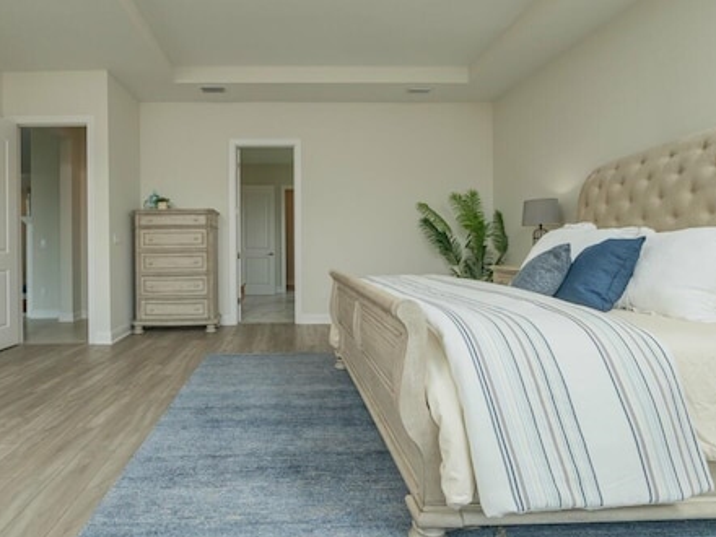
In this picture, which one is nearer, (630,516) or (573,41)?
(630,516)

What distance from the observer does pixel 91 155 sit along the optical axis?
3742mm

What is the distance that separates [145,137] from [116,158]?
2.72 feet

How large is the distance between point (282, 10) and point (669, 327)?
3.12 metres

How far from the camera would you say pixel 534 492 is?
1263mm

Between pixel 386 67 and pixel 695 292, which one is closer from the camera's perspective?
pixel 695 292

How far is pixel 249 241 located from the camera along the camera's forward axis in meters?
8.14

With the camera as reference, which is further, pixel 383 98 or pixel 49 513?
pixel 383 98

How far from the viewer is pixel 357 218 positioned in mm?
5176

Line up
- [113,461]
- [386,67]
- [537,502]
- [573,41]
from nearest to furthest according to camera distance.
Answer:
[537,502] → [113,461] → [573,41] → [386,67]

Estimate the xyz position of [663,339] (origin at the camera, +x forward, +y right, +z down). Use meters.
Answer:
(1.48, 0.90, 0.21)

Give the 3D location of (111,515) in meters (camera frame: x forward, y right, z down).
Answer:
(1.42, -0.83, 0.82)

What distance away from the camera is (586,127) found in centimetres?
366

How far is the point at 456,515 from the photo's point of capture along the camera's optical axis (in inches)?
52.8

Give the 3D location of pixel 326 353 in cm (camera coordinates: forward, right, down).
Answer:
(364, -29, 69)

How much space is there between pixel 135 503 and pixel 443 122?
487cm

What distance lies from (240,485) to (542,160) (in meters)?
3.86

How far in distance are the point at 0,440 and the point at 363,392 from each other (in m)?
1.74

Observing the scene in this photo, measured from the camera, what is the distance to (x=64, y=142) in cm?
502

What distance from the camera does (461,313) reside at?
151 centimetres

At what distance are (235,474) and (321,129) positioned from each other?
4084mm

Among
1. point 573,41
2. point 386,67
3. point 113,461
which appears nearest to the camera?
point 113,461

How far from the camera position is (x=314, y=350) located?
12.3 feet
